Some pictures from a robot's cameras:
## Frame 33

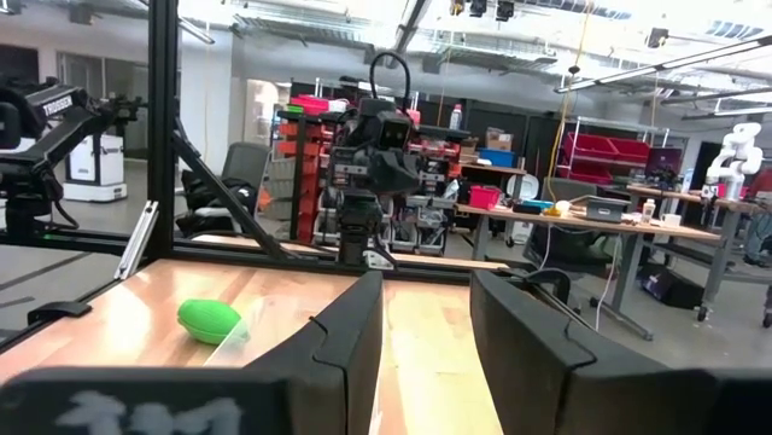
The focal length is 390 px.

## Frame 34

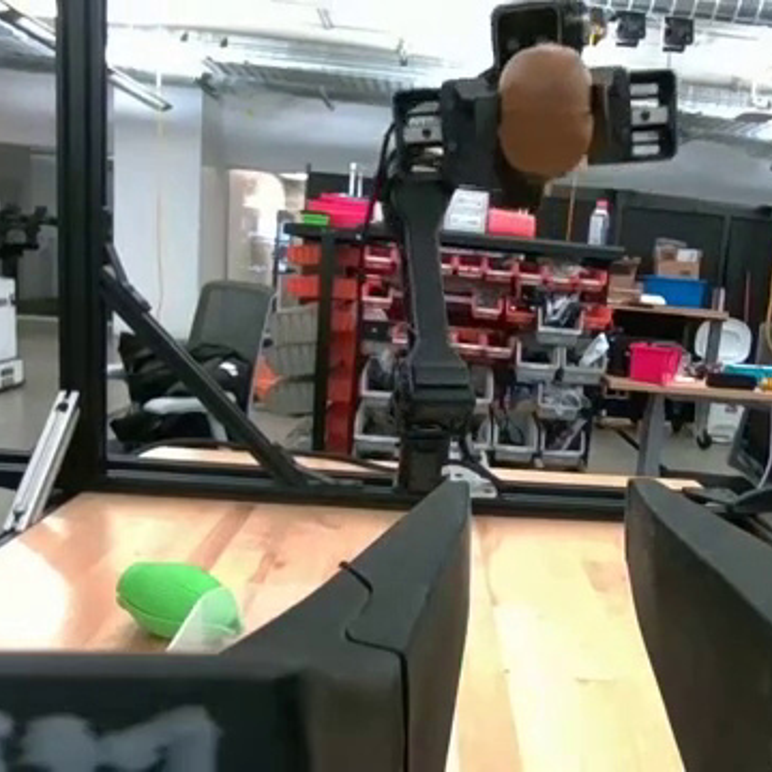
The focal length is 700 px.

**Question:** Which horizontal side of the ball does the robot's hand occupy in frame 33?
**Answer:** right

